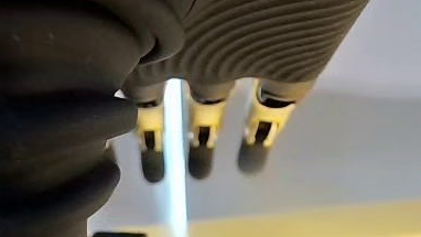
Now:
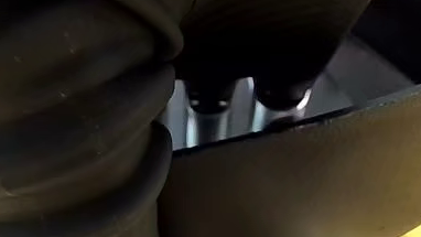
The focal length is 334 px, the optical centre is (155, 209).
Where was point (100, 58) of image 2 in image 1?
on the gripper
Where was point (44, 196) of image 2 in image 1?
on the gripper
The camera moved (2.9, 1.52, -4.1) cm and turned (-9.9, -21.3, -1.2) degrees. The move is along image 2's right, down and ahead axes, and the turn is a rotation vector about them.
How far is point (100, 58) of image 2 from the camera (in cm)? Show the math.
Same point in image 1: it moves with the camera, so can't triangulate
Depth by eye ≈ 4.6 cm
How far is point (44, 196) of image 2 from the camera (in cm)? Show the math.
Same point in image 1: it moves with the camera, so can't triangulate
Depth by eye ≈ 5.2 cm
